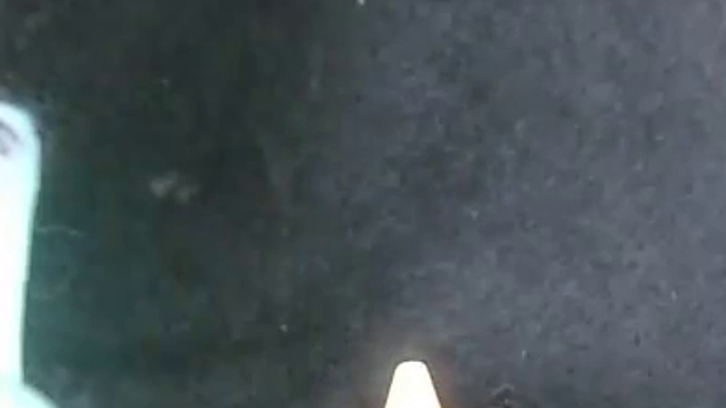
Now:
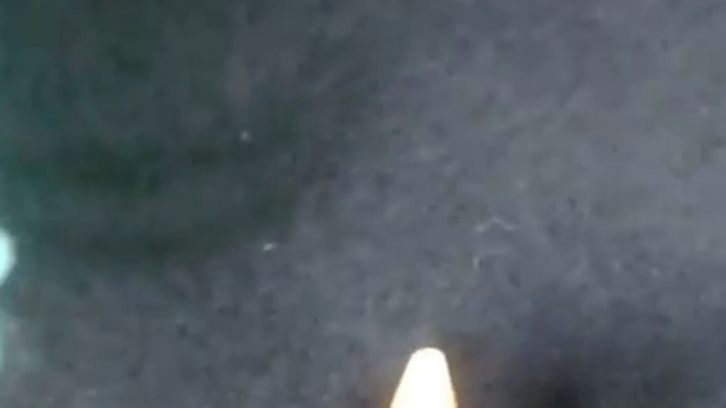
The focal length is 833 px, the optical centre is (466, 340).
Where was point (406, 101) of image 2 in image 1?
[415, 296]
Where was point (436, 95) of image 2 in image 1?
[440, 291]
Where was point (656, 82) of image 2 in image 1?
[622, 277]
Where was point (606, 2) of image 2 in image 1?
[578, 218]
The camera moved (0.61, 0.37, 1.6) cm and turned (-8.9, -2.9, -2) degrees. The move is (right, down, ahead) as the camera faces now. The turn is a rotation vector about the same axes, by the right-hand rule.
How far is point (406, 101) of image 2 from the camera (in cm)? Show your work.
Match in image 1: (415, 296)
Lens distortion: small
With the camera's turn undone = (415, 296) rotated by (8.9, 2.9, 2) degrees = (461, 163)
Shift in y = 163 - 101 = 62 px
Pixels from centre = 163 - 340 = -177 px
Depth = (focal length * move down - pixels from centre * move ahead) / shift = (833 * 0.37 - (-177) * 1.6) / 62 = (308.21 - (-283.2)) / 62 = 591.41 / 62 = 9.5 cm
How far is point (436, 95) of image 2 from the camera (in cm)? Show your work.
Match in image 1: (440, 291)
Lens distortion: small
With the camera's turn undone = (440, 291) rotated by (8.9, 2.9, 2) degrees = (486, 159)
Shift in y = 159 - 95 = 64 px
Pixels from centre = 159 - 340 = -181 px
Depth = (focal length * move down - pixels from centre * move ahead) / shift = (833 * 0.37 - (-181) * 1.6) / 64 = (308.21 - (-289.6)) / 64 = 597.81 / 64 = 9.3 cm
